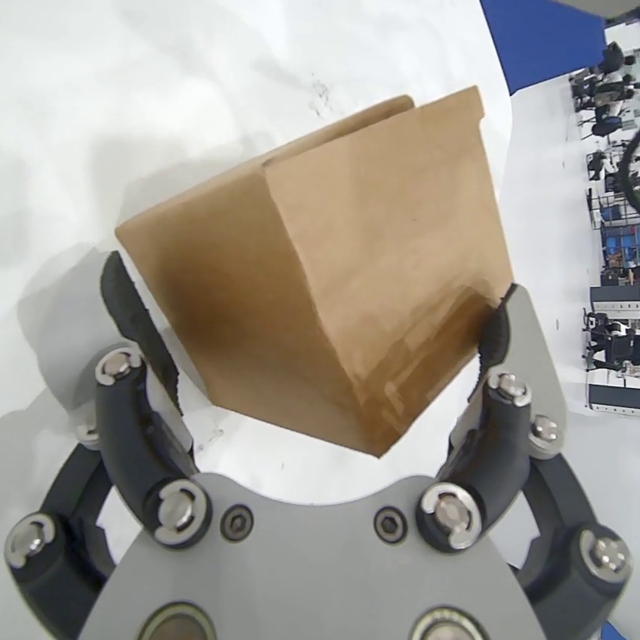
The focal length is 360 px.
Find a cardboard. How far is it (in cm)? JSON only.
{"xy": [326, 283], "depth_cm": 8.4}
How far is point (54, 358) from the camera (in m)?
0.109
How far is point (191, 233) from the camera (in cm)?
9.8
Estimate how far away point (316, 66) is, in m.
0.213
